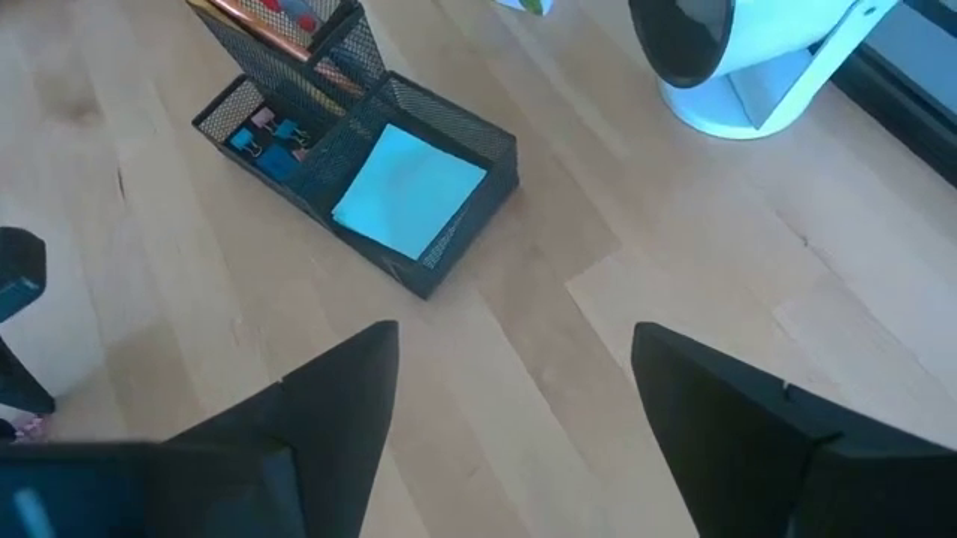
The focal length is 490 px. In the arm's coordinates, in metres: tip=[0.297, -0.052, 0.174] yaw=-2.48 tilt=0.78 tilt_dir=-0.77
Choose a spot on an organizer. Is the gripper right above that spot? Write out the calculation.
Organizer: at (340, 117)
Where the gripper would land: (538, 429)
Error right in the picture ≈ -0.118 m
Error up in the picture ≈ 0.190 m
Picture right, in the arm's axes = (cos(yaw), sin(yaw)) = (cos(-2.48), sin(-2.48)) = (-0.789, -0.614)
Picture up, in the arm's axes = (-sin(yaw), cos(yaw)) = (0.614, -0.789)
Move = error right · picture right + error up · picture up = -0.118 · (-0.789, -0.614) + 0.190 · (0.614, -0.789) = (0.210, -0.077) m
New position = tip + move = (0.297, -0.052) + (0.210, -0.077) = (0.507, -0.129) m
Length of the move = √(0.210² + (-0.077)²) = 0.224 m
Lined up (within 0.02 m)? 0.224 ≥ 0.02, so no
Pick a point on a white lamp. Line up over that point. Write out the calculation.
White lamp: at (709, 57)
Where the gripper would land: (538, 429)
Error right in the picture ≈ 0.098 m
Error up in the picture ≈ 0.172 m
Picture right, in the arm's axes = (cos(yaw), sin(yaw)) = (cos(-2.48), sin(-2.48)) = (-0.789, -0.614)
Picture up, in the arm's axes = (-sin(yaw), cos(yaw)) = (0.614, -0.789)
Move = error right · picture right + error up · picture up = 0.098 · (-0.789, -0.614) + 0.172 · (0.614, -0.789) = (0.028, -0.196) m
New position = tip + move = (0.297, -0.052) + (0.028, -0.196) = (0.325, -0.248) m
Length of the move = √(0.028² + (-0.196)²) = 0.198 m
Lined up before moving (within 0.02 m)? 0.198 ≥ 0.02, so no
